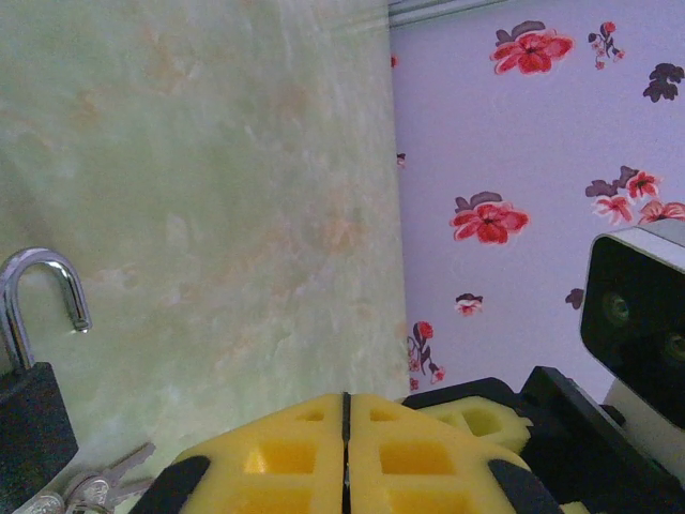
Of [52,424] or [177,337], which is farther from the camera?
[177,337]

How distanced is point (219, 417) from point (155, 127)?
13.2cm

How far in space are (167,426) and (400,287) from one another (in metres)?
0.497

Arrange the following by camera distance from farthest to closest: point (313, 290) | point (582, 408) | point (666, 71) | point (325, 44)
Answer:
point (666, 71), point (325, 44), point (313, 290), point (582, 408)

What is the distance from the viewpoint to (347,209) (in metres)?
0.404

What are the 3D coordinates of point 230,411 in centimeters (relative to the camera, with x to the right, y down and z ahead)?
(-5.5, 7.6, 20.5)

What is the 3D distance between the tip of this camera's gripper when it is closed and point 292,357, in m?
0.185

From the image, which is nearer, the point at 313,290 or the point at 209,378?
the point at 209,378

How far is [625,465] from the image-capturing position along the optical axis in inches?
4.53

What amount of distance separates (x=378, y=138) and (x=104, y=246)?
45.3 cm

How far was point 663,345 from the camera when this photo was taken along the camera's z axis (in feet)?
0.340

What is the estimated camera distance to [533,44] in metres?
0.658

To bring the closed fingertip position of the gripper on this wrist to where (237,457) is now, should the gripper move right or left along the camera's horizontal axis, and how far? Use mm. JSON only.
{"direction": "left", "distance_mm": 17}

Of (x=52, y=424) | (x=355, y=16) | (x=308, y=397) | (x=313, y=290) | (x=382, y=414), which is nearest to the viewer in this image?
(x=382, y=414)

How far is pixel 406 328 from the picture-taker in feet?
2.144

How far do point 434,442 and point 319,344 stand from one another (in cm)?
25.4

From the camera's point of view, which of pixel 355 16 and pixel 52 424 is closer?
pixel 52 424

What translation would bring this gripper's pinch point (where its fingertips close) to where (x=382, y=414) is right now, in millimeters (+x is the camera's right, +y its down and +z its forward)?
(7, 0, -16)

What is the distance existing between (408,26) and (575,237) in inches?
17.58

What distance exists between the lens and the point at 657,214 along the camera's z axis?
60.8cm

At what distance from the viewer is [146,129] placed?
164 millimetres

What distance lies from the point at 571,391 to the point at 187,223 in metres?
0.163

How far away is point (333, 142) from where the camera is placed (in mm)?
379

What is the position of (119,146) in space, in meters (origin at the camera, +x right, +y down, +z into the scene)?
(-0.081, -0.040, 0.151)

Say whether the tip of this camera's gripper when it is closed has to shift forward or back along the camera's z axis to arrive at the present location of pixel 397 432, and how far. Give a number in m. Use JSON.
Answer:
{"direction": "back", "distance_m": 0.024}

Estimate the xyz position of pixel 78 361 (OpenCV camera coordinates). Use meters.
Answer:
(-0.083, 0.033, 0.131)

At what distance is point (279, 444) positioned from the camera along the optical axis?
0.071 meters
